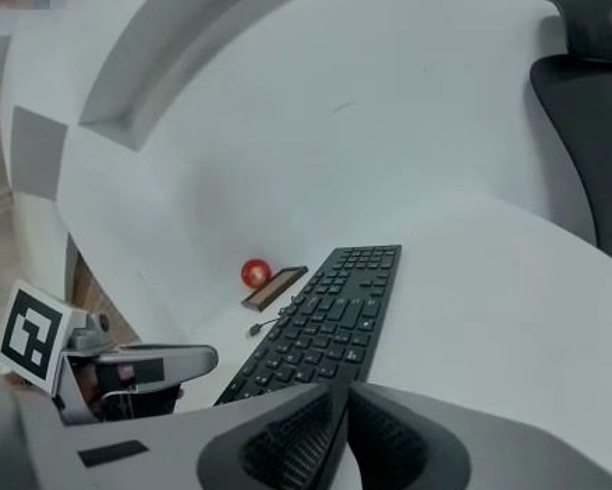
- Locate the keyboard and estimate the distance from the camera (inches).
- (x=324, y=316), 9.4 inches
